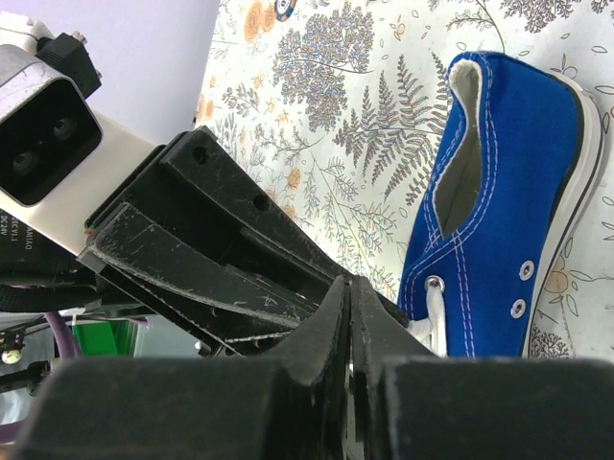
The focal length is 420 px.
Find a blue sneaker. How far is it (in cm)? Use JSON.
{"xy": [515, 172], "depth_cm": 16.2}
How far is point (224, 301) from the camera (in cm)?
16.1
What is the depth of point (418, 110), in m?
0.275
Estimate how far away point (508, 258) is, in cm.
17.0
